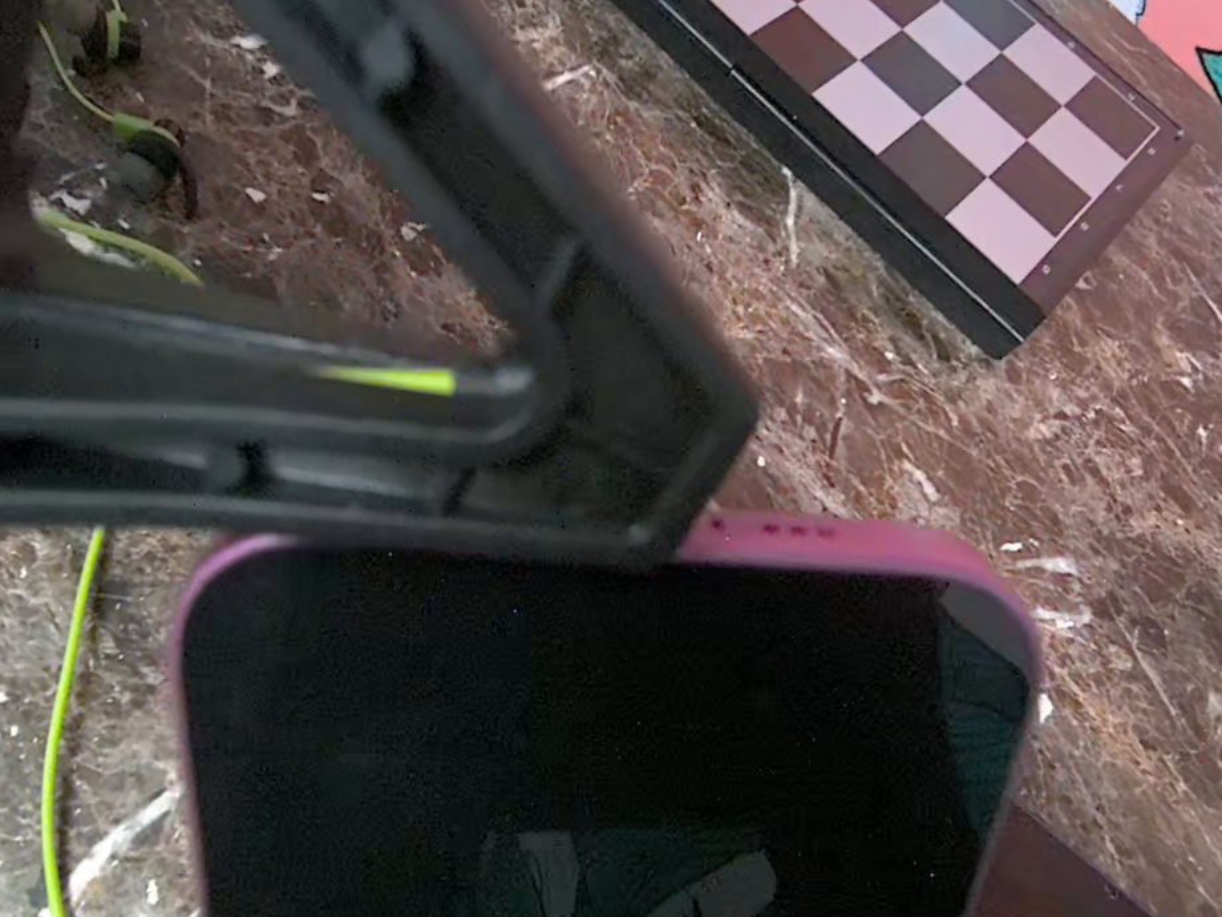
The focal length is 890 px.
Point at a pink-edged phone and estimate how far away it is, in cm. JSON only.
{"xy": [595, 817], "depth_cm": 7.6}
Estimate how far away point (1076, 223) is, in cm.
32.8
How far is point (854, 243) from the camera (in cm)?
33.8
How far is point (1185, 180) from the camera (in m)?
0.407
